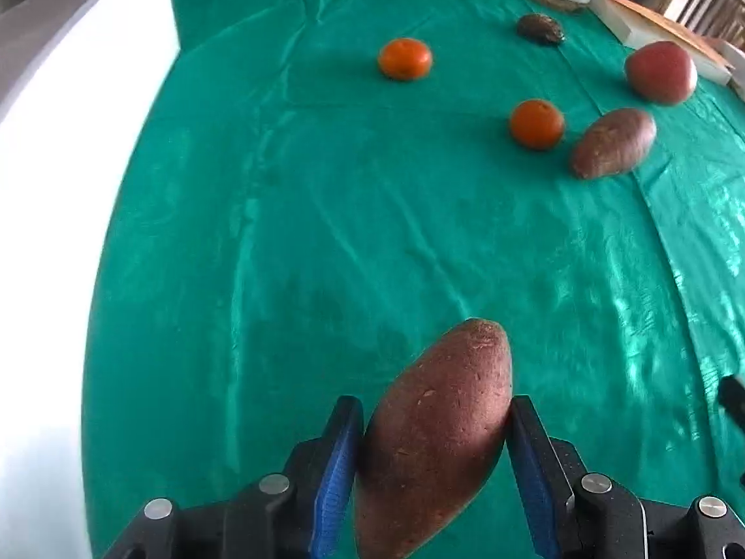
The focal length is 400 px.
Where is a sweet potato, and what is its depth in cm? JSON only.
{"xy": [432, 447], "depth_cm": 9.6}
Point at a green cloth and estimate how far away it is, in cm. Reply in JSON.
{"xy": [305, 236], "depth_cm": 18.4}
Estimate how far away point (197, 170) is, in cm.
18.9
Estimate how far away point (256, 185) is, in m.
0.19
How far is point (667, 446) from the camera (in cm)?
17.1
